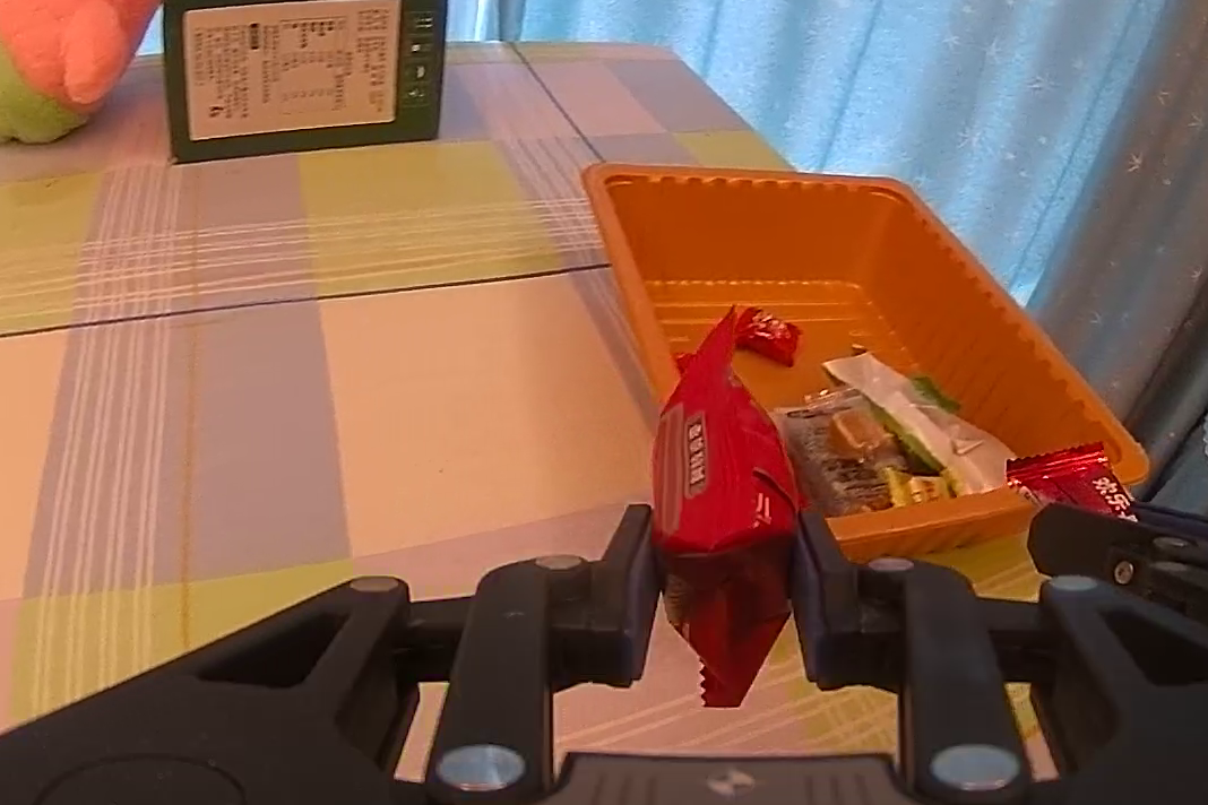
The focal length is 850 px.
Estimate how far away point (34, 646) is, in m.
0.222
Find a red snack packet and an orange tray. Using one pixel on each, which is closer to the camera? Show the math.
Red snack packet: pixel (723, 482), depth ≈ 13.1 cm
Orange tray: pixel (854, 262), depth ≈ 54.7 cm
Comparison: 13.1 < 54.7
Closer to the camera: red snack packet
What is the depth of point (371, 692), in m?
0.075
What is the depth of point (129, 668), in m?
0.233
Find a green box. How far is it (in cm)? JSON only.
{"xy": [320, 48], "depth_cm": 50.9}
